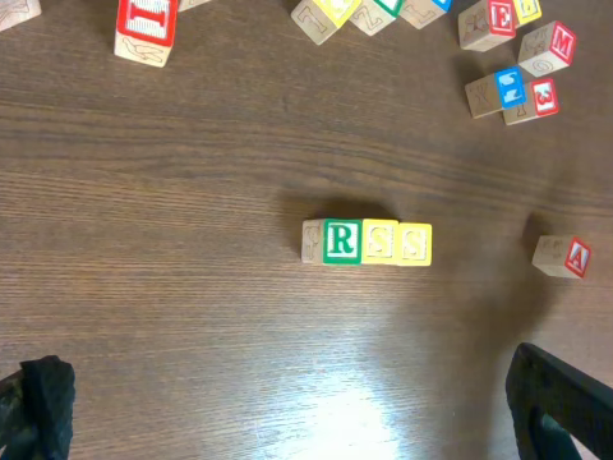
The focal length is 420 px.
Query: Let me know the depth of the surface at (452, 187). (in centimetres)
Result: 36.4
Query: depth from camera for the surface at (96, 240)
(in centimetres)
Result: 23.8
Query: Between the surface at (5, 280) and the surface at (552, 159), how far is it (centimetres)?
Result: 46.8
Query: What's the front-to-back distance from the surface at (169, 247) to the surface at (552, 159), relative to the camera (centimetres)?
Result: 16.7
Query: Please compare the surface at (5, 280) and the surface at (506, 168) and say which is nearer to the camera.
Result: surface at (5, 280)
